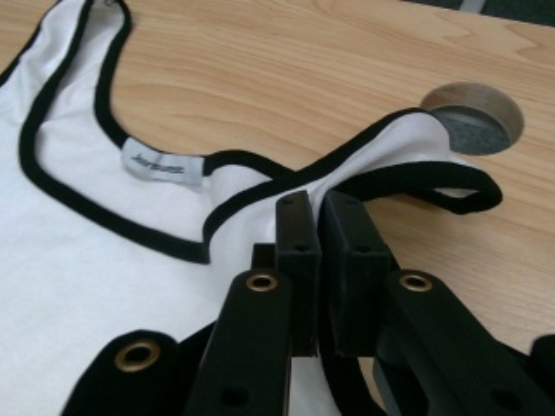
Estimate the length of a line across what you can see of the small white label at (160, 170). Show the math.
Real span ≈ 1.5 cm
Edges: (157, 181), (165, 153)
Span in pixels = √((165 - 157)² + (181 - 153)²) = 29 px
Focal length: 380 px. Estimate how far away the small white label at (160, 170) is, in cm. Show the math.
Distance = focal length × real span / span in pixels = 380 × 1.5 / 29 = 19.7 cm
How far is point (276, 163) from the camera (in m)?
0.190
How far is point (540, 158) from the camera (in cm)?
17.3
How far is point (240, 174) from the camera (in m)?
0.180
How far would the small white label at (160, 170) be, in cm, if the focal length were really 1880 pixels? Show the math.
Distance = focal length × real span / span in pixels = 1880 × 1.5 / 29 = 97.2 cm
